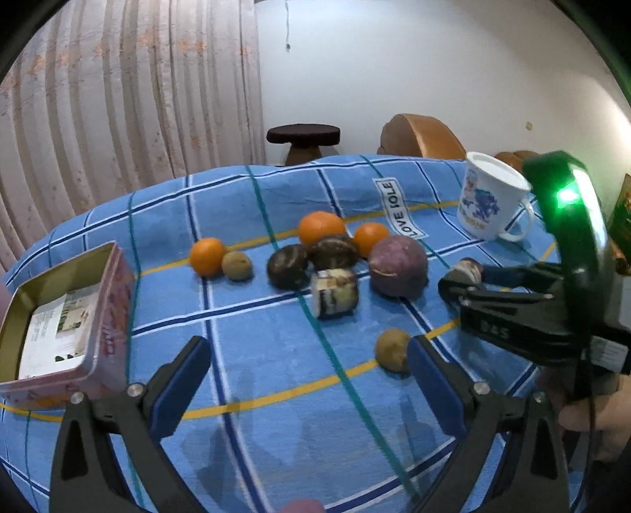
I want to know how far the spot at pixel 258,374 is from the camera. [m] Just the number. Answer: 0.144
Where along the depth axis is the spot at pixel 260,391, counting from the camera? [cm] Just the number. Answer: 13.5
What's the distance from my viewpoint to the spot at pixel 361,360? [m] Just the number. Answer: 0.151
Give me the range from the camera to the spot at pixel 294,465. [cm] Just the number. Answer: 10.0
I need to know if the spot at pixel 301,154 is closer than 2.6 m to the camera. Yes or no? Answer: Yes
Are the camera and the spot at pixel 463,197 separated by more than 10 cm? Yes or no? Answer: Yes
